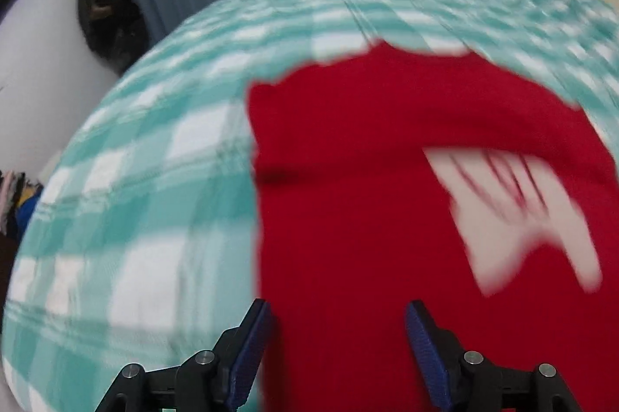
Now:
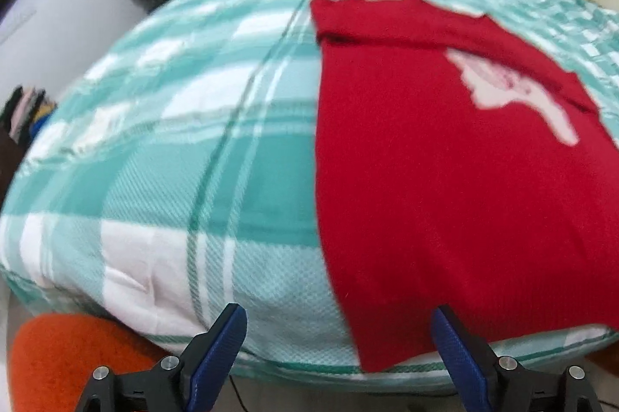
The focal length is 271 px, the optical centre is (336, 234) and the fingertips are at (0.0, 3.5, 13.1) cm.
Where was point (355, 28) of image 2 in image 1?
[308, 141]
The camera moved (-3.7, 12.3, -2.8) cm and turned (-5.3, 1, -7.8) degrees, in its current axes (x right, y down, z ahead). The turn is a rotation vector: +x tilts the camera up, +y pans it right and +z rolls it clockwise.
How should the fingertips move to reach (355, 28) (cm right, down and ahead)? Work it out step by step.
In image 1: (308, 141)
Lens distortion: too large to triangulate
Depth by eye: about 22.2 cm
Right of the camera: about 2.0 cm
Down from the camera: about -21.6 cm
From the fingertips = (right, down, depth) - fingertips = (2.0, -21.6, 22.2) - (0.0, 3.5, 13.1) = (2.0, -25.1, 9.1) cm
Would closing now pinch that exact spot? no
